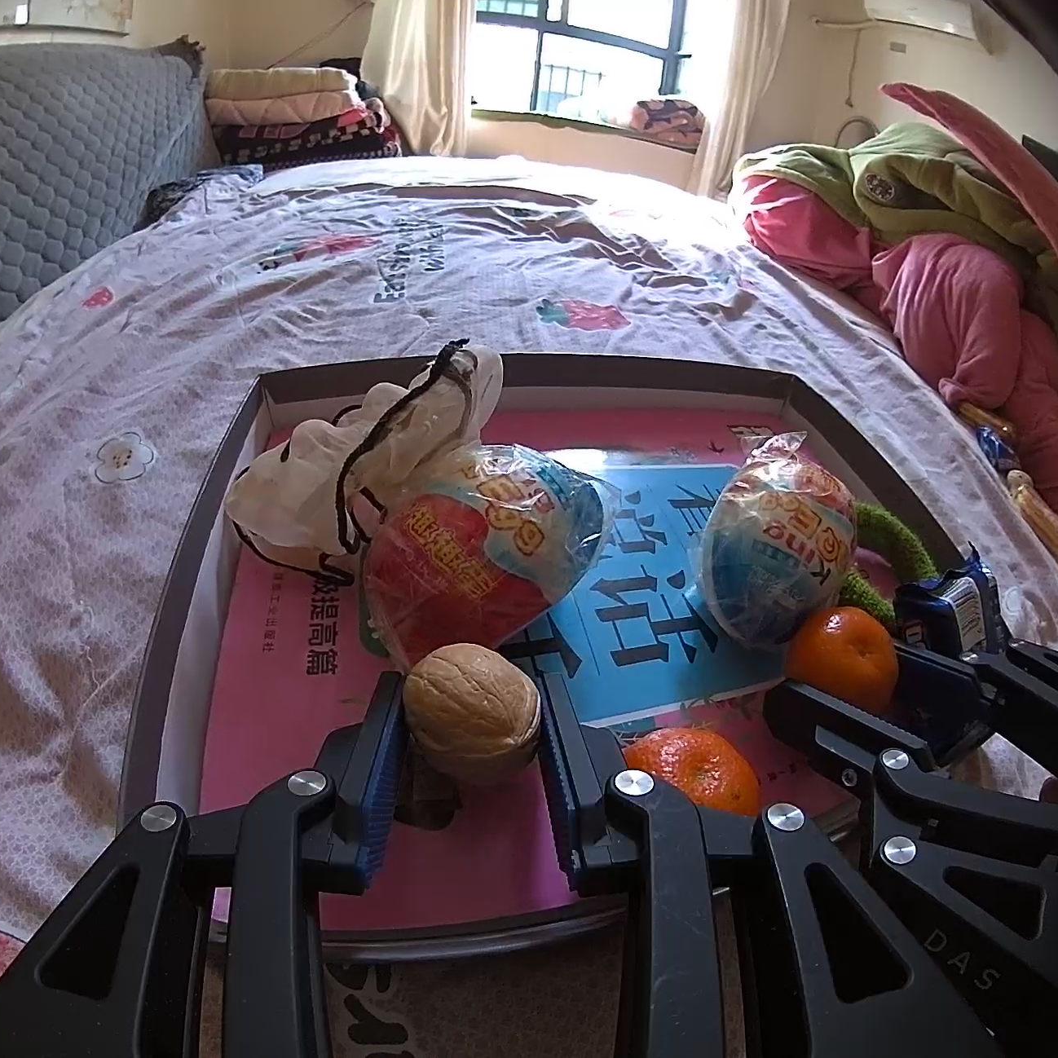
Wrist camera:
In which direction, left or right, would the white pouch travel across the frame if it were brought toward the middle? Answer: Right.
If every pixel's y were replaced by height minus y, which side would the white pouch land on, right or left? Answer: Left.
